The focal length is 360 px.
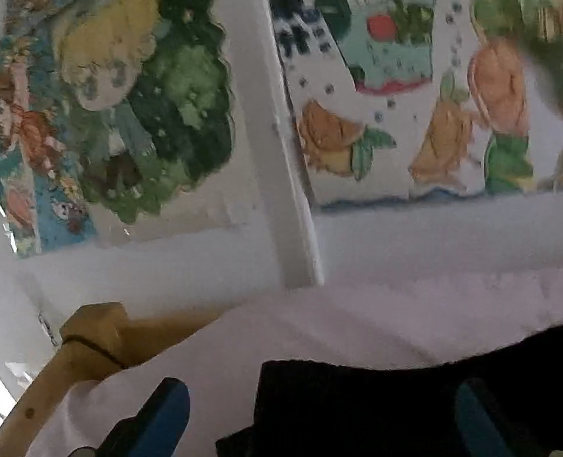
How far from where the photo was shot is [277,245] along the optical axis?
1.432ft

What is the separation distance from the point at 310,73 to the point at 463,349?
11.90 inches

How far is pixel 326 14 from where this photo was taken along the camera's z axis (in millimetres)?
328

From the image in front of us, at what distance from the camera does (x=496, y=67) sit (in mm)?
309

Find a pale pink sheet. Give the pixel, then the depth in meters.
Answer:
[317,321], 0.319 meters

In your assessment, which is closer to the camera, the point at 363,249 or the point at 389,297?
the point at 389,297

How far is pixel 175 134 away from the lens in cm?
40.7

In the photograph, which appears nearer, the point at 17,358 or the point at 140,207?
the point at 140,207

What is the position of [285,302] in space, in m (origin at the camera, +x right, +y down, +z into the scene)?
(0.004, 0.074, 0.354)

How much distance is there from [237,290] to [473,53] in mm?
406

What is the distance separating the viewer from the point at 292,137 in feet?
1.247

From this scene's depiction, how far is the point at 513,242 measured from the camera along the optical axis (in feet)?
1.225

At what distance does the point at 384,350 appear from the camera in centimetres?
27.0

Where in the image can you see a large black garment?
[396, 444]

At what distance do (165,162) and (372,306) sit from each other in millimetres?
292

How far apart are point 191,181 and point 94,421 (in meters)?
0.285

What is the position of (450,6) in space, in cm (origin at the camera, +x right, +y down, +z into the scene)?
(16.5, -24.3, 29.6)

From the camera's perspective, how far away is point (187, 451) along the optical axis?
0.683 ft

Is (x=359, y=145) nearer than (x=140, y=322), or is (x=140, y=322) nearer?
(x=359, y=145)
